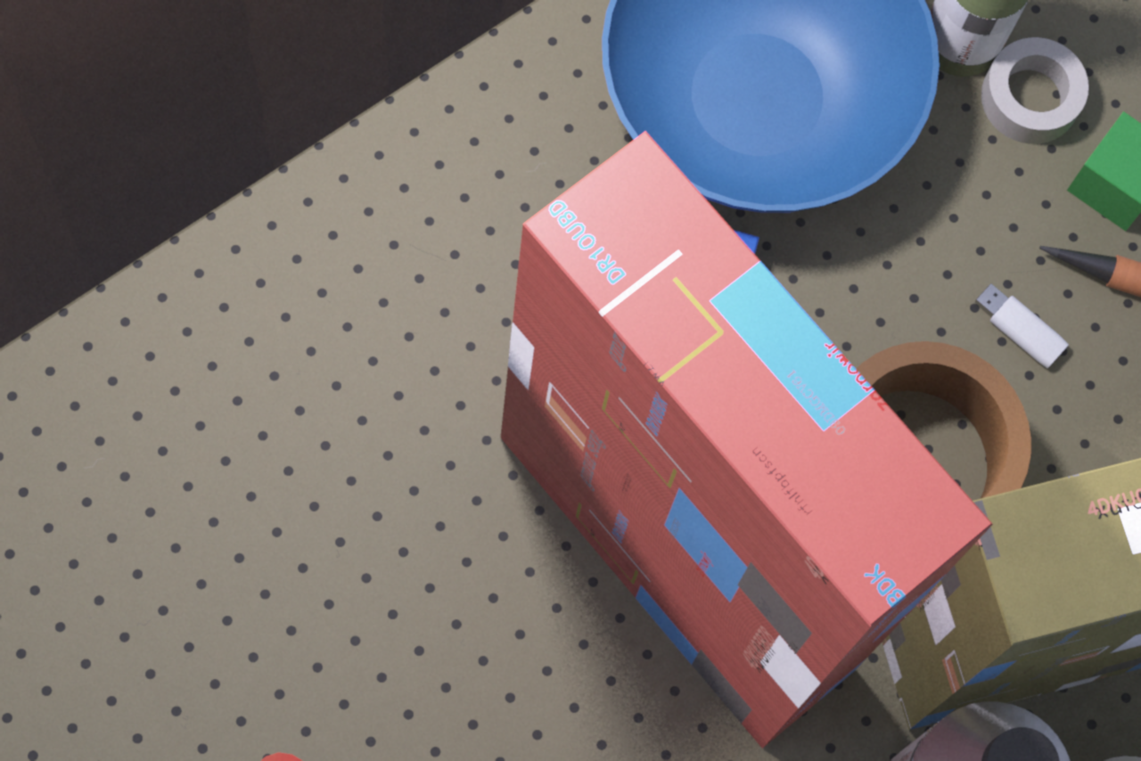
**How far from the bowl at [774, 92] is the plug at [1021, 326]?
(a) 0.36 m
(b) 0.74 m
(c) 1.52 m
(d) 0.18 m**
d

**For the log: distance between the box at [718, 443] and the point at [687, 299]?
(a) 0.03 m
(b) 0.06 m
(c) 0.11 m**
b

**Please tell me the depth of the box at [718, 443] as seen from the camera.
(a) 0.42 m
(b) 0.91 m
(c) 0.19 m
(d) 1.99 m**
b

